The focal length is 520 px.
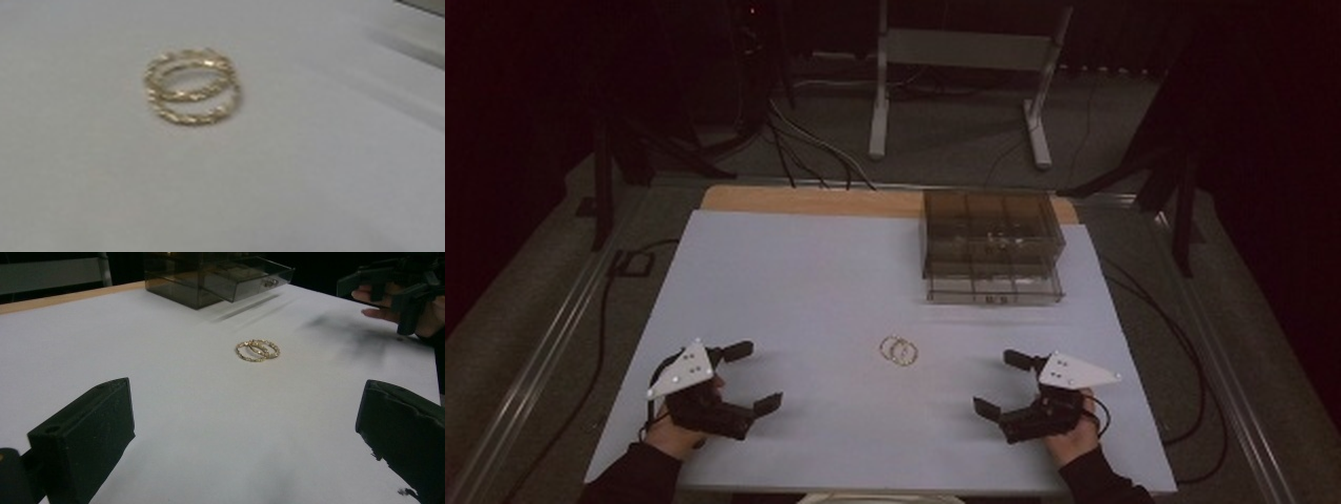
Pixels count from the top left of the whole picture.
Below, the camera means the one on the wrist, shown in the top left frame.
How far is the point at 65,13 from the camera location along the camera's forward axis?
325 millimetres

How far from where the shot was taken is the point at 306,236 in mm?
177

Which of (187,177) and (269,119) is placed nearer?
(187,177)

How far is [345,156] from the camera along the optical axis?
207mm

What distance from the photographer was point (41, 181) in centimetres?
20.5

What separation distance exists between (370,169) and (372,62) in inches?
2.94

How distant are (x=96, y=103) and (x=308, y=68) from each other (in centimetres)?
10.4

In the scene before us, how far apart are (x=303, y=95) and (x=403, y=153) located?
0.173ft

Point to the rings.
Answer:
(193, 89)

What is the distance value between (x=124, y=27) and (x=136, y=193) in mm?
138

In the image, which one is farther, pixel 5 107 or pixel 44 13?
pixel 44 13

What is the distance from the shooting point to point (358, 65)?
0.840 feet

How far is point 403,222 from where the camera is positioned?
0.180 m

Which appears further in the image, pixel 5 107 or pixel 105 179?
pixel 5 107

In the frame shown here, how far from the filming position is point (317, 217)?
0.184 metres

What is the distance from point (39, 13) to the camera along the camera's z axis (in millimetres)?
327

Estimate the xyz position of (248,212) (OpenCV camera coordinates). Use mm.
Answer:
(9, 31, 187)

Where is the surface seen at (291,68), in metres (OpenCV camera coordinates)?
(0.033, -0.029, 0.259)
